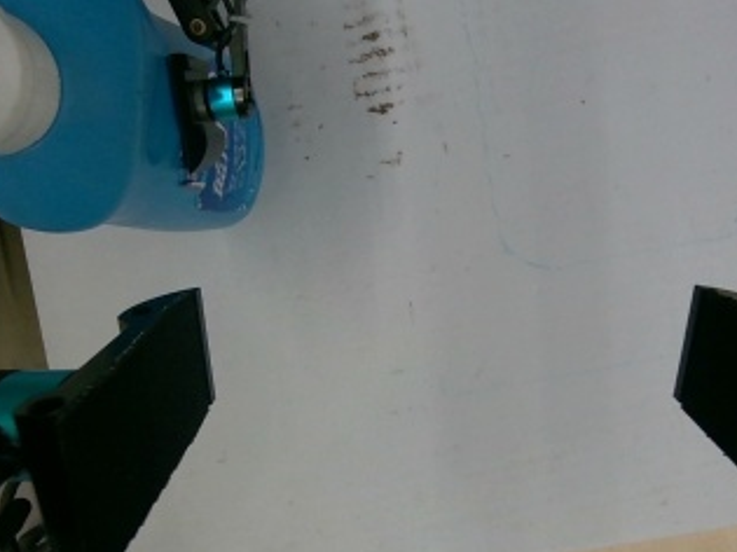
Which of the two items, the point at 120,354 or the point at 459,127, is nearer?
the point at 120,354

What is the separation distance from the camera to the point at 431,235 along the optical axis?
32.6 cm

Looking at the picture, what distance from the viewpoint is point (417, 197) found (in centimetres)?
32.5

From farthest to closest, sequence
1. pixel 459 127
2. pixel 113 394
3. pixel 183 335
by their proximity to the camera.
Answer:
1. pixel 459 127
2. pixel 183 335
3. pixel 113 394

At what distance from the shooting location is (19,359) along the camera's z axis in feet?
1.520

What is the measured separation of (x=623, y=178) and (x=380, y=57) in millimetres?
175

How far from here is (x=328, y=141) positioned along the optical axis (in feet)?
1.062

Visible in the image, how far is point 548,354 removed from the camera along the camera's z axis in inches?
13.00

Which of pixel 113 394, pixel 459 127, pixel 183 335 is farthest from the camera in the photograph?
pixel 459 127

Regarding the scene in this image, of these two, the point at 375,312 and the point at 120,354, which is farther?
the point at 375,312

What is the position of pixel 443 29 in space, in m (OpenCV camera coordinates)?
(0.047, -0.156, 0.318)

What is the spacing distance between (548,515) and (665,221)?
0.211 m

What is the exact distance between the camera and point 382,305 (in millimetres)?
330

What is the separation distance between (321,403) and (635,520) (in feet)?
0.744

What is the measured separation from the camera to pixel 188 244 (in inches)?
12.95

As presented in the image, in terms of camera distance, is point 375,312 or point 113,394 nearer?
point 113,394

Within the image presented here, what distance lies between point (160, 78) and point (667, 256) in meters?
0.313

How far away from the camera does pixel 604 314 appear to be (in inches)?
12.92

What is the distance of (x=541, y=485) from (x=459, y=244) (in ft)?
0.560

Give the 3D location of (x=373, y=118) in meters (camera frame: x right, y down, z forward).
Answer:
(0.003, -0.100, 0.322)

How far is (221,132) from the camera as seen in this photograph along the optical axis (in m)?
0.199

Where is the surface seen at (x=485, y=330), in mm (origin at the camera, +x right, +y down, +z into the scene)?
(77, 36, 330)

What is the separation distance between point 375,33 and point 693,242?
9.70 inches
